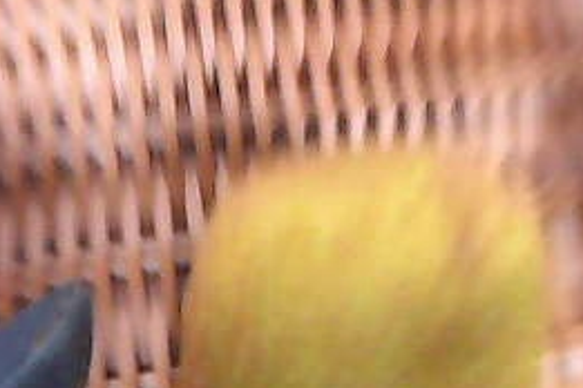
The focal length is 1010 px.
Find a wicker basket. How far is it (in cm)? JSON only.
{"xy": [74, 21], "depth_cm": 18.2}
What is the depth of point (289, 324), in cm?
12.7
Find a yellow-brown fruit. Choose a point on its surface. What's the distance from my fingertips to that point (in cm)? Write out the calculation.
Where the fingertips would meet: pixel (364, 307), depth ≈ 12.3 cm
Yellow-brown fruit: pixel (362, 375), depth ≈ 12.5 cm
Ahead = object depth − fingertip depth = 12.5 − 12.3 = 0.2 cm
Right of the fingertips ≈ 0.0 cm
Down from the fingertips ≈ 0.9 cm
Straight-line distance = √(ahead² + right² + down²) = √(0.2² + 0.0² + 0.9²) = 0.9 cm
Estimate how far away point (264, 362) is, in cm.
12.7
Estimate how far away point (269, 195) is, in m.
0.14
